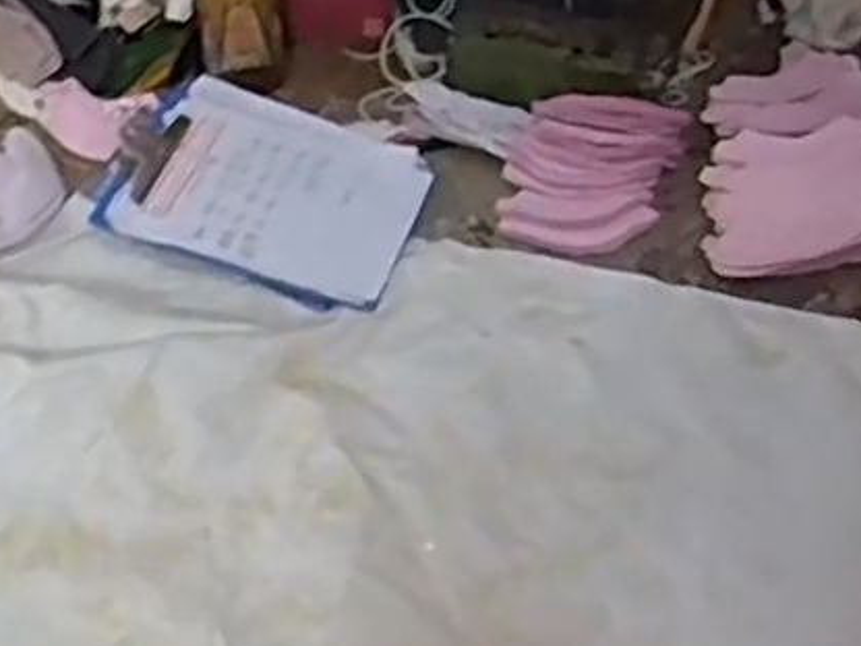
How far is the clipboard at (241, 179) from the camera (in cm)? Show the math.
Edges: (123, 134), (412, 233)
Real span ≈ 23.1 cm
Span in pixels = √((412 − 123)² + (233 − 134)²) = 305 px
Focal length ≈ 1290 px
Distance from the camera = focal length × real span / span in pixels = 1290 × 23.1 / 305 = 97.7 cm
